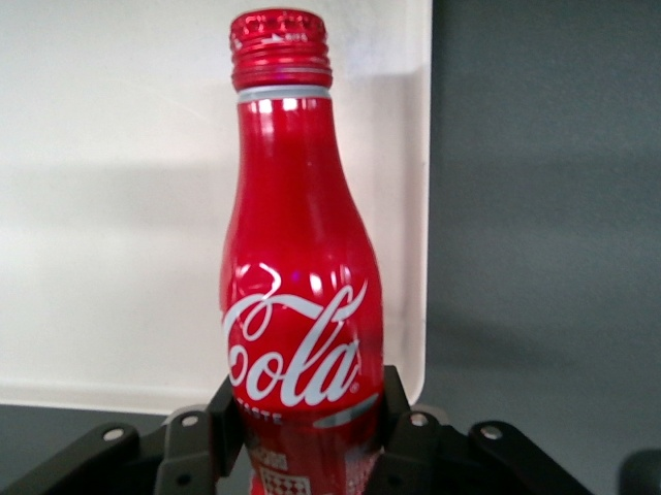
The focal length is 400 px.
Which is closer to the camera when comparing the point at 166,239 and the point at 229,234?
the point at 229,234

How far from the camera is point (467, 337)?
198mm

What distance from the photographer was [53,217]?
0.209 m

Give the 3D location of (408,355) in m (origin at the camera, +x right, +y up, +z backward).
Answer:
(0.038, -0.055, -0.205)

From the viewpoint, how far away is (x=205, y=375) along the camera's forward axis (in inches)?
8.70

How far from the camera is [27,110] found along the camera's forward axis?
195mm

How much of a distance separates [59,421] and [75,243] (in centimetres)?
11.9

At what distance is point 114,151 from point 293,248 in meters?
0.147

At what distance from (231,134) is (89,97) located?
0.073 m

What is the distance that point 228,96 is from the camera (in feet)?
0.596

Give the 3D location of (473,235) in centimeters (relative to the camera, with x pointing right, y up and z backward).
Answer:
(6.4, 0.6, -18.4)

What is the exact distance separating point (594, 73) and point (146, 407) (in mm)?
281

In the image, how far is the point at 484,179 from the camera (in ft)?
0.582

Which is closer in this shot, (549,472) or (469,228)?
(549,472)

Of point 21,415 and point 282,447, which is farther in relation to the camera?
point 21,415

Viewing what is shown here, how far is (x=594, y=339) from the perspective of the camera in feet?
0.623

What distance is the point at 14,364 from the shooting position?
23.7 centimetres

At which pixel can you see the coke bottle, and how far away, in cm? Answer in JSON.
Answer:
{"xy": [300, 278], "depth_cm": 9.8}
